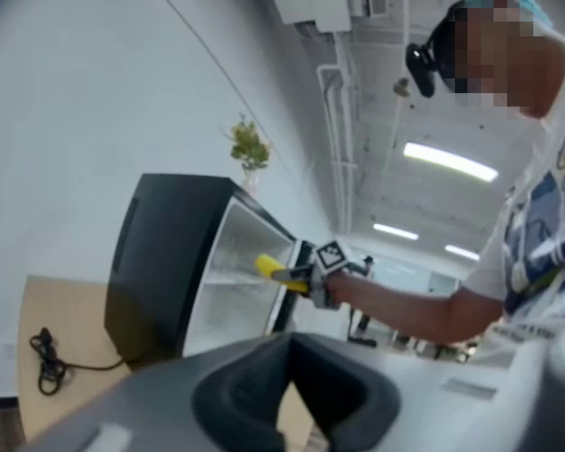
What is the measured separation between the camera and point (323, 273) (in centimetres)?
35.5

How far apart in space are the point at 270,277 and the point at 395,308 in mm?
304

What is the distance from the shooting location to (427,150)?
1651mm

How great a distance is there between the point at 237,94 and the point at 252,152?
3.184 ft

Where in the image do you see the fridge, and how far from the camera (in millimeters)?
(157, 265), 268 millimeters

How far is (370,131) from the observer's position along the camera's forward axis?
2803mm

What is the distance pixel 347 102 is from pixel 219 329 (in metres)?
2.200

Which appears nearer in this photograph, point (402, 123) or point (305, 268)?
point (305, 268)

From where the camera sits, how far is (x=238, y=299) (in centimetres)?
60.3

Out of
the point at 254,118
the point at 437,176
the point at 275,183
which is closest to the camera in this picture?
the point at 254,118

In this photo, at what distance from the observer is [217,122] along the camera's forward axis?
1051 millimetres

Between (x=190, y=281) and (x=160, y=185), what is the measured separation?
0.236 metres

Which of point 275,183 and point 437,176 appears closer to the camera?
point 275,183

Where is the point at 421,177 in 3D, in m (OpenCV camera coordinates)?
(2.935, -1.113, 3.030)

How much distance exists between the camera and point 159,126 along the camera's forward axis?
0.730 metres

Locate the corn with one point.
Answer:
(270,267)

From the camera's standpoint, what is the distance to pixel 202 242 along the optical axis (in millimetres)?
243

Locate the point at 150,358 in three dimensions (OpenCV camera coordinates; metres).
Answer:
(-0.260, 0.245, 0.224)

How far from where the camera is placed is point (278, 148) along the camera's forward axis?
5.918 feet
